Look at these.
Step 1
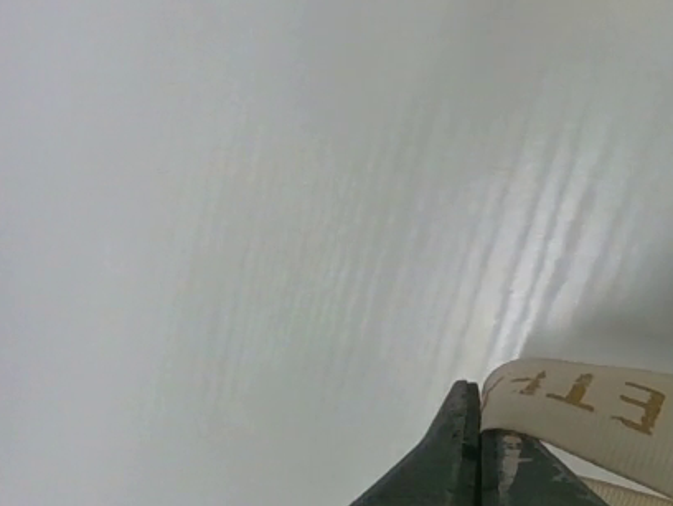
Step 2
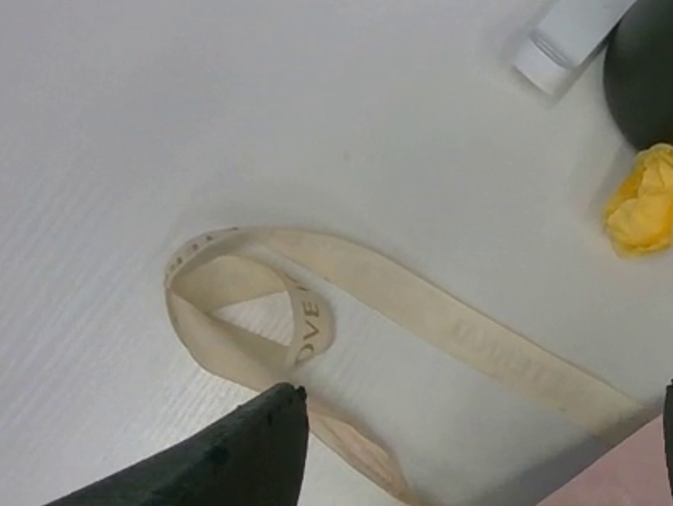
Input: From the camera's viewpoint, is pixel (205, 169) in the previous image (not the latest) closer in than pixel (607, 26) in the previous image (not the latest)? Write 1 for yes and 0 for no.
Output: 0
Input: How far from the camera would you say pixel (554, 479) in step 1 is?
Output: The depth is 87 mm.
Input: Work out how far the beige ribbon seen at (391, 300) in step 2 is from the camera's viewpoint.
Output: The depth is 341 mm.
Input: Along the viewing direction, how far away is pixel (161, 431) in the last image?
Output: That's 337 mm.
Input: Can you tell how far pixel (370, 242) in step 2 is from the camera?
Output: Looks like 348 mm.
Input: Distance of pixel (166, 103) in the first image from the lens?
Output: About 207 mm.
